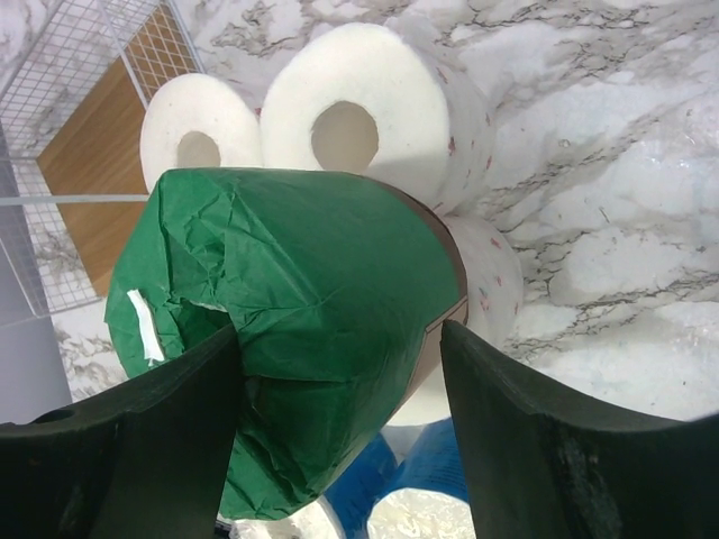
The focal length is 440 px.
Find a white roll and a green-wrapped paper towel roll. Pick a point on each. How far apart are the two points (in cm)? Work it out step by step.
White roll: at (198, 126), depth ≈ 27.2 cm
Green-wrapped paper towel roll: at (335, 277), depth ≈ 11.8 cm
Offset across the image ≈ 13.2 cm
Depth offset = 27.2 − 11.8 = 15.4 cm
Distance = √(offset across the image² + depth offset²) = √(13.2² + 15.4²) = 20.3 cm
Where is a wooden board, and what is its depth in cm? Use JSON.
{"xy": [91, 157], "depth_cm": 49.1}
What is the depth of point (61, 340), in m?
0.64
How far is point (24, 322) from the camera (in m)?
0.66
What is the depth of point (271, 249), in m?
0.11
